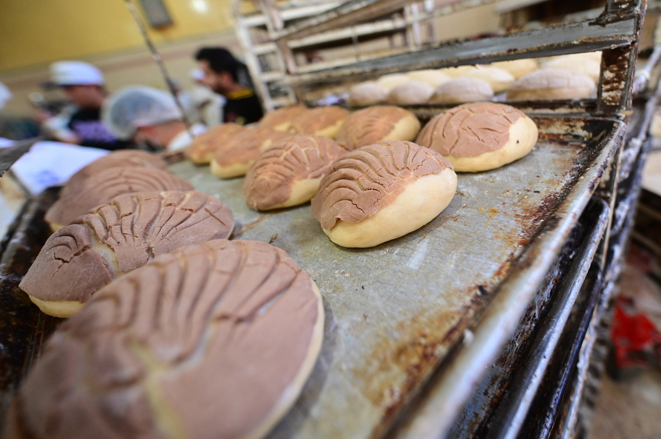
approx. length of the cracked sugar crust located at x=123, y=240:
0.125 m
